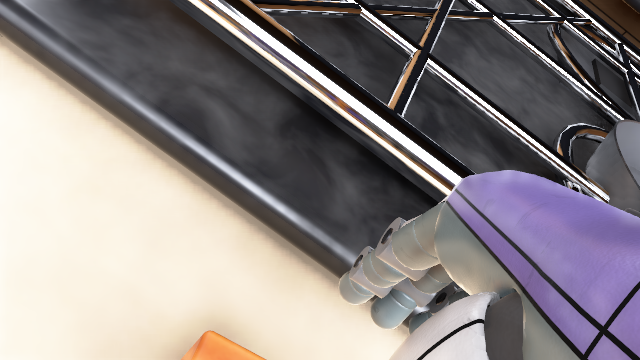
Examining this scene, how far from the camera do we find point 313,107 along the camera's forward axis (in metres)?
0.330

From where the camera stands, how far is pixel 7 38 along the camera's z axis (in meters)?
0.289

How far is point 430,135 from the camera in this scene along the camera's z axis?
0.429m

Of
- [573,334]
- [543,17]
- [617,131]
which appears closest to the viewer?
[573,334]

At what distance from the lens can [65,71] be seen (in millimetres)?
287

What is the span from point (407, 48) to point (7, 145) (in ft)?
0.962

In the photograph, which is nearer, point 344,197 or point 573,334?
point 573,334

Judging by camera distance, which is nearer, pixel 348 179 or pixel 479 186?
pixel 479 186

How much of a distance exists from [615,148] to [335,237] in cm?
29.4

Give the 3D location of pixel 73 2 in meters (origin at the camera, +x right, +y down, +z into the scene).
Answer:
(-0.141, -0.101, 0.306)

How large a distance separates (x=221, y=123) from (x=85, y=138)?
0.072 metres

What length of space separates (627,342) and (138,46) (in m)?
0.303

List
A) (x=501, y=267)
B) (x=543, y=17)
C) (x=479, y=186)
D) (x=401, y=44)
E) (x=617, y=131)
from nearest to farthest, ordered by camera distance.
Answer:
(x=501, y=267)
(x=479, y=186)
(x=401, y=44)
(x=617, y=131)
(x=543, y=17)

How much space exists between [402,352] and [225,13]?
10.34 inches

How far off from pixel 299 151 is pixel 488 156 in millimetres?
204

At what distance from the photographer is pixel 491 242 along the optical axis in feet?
0.333

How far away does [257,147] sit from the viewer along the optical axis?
31.1 centimetres

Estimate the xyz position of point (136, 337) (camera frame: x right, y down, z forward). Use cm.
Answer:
(-7.9, 6.8, 23.2)

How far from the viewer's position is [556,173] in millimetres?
448

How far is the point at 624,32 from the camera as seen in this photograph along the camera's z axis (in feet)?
4.503

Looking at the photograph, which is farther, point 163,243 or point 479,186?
point 163,243

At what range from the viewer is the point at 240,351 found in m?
0.197

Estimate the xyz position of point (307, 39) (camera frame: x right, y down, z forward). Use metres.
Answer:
(-0.010, -0.110, 0.422)
